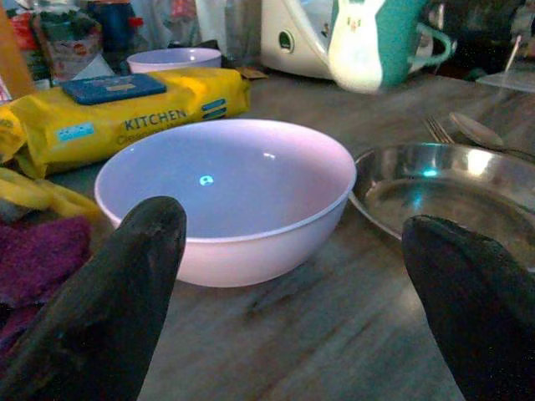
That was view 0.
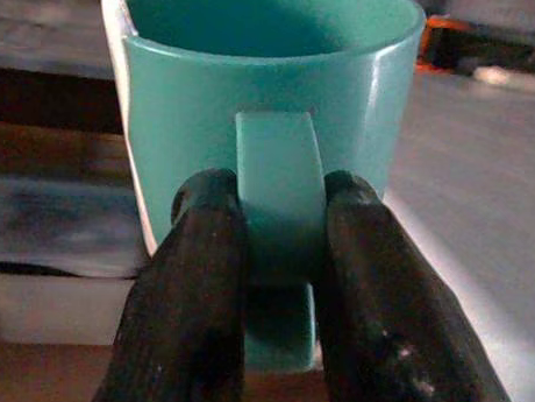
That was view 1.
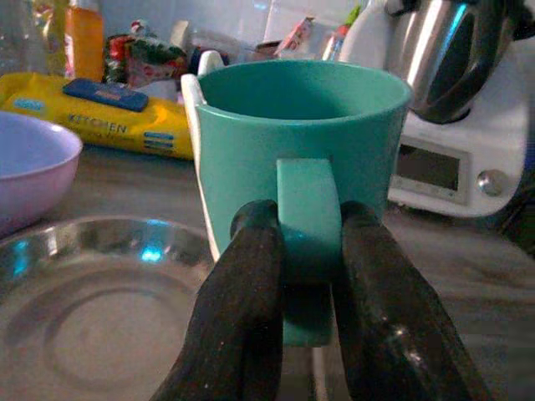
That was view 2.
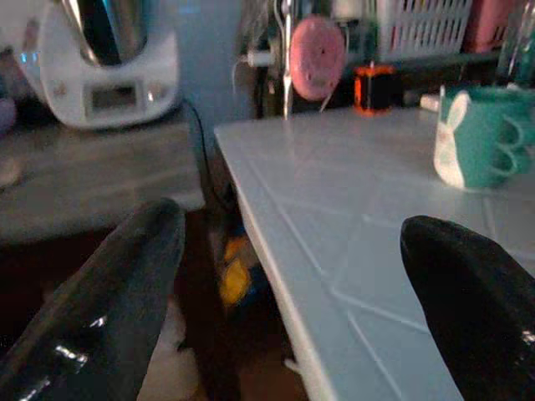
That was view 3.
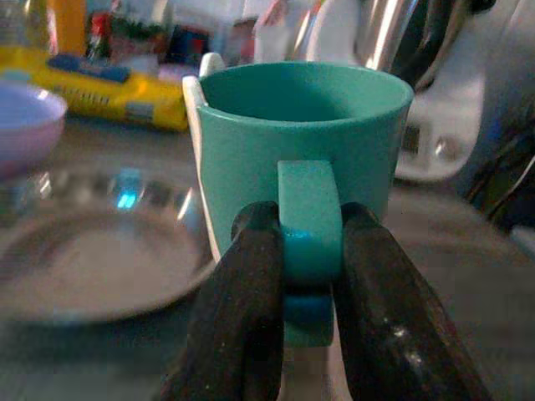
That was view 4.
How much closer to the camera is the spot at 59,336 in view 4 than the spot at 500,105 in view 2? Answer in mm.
334 millimeters
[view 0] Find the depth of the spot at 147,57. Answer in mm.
516 millimeters
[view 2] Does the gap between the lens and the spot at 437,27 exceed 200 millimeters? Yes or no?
yes
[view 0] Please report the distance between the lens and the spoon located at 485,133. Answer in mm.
342 millimeters
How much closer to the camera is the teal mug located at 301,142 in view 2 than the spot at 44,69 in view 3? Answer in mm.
600 millimeters
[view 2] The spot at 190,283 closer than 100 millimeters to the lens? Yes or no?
no
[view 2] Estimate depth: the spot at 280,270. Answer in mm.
66 millimeters
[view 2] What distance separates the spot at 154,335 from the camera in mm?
184 millimeters
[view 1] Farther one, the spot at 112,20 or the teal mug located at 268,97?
the spot at 112,20
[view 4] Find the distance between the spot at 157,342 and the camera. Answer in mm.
178 millimeters
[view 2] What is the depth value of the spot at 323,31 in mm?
658 millimeters
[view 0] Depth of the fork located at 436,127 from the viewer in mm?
391 millimeters
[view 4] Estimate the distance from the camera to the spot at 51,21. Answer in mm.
510 millimeters
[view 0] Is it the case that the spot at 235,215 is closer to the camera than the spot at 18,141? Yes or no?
yes
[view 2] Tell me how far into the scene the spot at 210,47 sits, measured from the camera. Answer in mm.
628 millimeters
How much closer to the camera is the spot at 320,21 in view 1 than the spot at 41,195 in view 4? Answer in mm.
78 millimeters
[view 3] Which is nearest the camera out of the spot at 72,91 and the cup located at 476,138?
the cup located at 476,138
